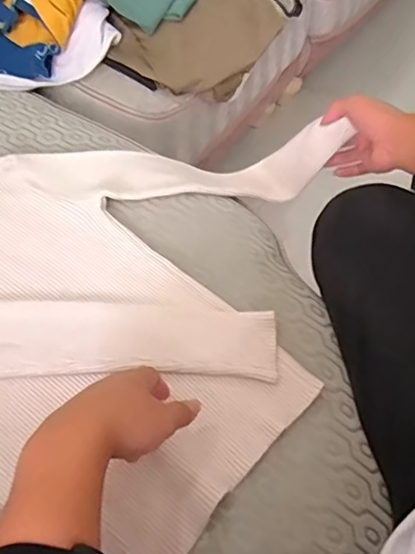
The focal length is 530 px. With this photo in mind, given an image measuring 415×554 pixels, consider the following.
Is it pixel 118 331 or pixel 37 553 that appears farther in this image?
pixel 118 331

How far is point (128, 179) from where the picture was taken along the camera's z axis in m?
0.655

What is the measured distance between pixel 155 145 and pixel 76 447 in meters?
0.619

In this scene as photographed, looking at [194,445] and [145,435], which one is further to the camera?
[194,445]

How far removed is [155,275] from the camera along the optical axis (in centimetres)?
58.3

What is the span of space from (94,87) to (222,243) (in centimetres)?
37.9

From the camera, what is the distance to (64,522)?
0.285 metres

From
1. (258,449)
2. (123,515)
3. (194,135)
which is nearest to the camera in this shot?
(123,515)

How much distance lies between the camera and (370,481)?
527 millimetres

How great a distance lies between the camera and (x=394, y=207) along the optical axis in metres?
0.572

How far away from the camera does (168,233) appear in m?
0.623

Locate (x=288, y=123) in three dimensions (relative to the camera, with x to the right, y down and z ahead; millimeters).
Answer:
(219, -417, 1412)

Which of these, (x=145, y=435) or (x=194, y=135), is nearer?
(x=145, y=435)

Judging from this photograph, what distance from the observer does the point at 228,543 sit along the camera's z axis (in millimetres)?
464

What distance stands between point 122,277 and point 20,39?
459mm

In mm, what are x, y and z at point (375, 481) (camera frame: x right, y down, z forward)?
(164, 199, 529)

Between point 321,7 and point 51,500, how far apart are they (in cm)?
112.8

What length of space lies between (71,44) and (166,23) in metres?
0.152

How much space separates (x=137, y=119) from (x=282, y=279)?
377 millimetres

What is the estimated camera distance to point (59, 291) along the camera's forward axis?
1.861 feet

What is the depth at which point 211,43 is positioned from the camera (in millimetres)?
836

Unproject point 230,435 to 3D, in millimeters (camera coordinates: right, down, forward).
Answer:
(21, 146, 497)

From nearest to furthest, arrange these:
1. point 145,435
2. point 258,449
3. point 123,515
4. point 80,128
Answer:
point 145,435 < point 123,515 < point 258,449 < point 80,128
